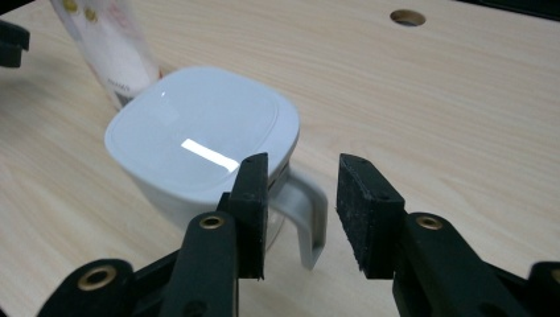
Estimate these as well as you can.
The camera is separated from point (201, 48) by 37.5 cm.
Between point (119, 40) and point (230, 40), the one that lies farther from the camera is point (230, 40).
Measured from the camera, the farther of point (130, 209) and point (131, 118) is point (130, 209).
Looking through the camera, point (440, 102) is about 30.2 cm away.
